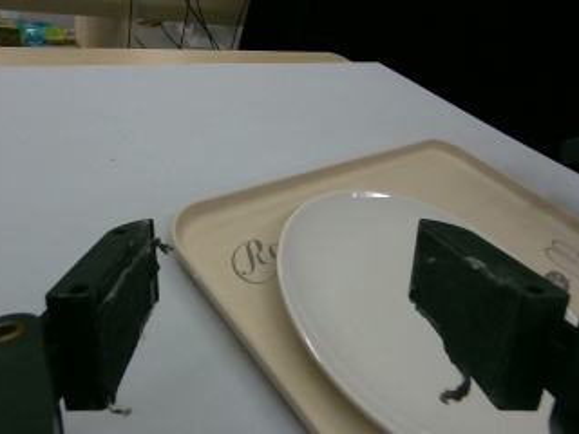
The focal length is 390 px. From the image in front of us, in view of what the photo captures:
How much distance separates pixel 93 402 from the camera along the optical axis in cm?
6.7

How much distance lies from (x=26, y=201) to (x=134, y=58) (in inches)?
11.78

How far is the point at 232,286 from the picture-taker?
22.2 centimetres

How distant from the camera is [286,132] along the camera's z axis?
0.396 m

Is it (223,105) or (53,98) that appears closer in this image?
(53,98)

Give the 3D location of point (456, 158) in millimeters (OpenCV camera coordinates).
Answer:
(192, -68, 470)

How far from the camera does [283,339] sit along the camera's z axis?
20.8cm

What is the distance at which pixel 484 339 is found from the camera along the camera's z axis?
3.05 inches

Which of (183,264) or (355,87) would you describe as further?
(355,87)

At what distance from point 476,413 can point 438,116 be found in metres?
0.473

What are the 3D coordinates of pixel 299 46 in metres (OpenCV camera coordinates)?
(0.032, -0.588, 1.356)

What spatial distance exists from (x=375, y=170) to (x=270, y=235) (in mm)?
166

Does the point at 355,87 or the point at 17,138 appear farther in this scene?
the point at 355,87

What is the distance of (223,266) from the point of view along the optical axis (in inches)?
9.12

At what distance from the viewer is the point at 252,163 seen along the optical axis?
1.087 feet

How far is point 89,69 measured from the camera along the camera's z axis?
1.198 feet

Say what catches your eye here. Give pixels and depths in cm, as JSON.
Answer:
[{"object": "white board", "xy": [8, 152], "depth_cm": 24.5}, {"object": "plate", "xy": [360, 272], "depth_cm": 26.9}]

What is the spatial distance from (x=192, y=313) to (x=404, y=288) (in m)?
0.145
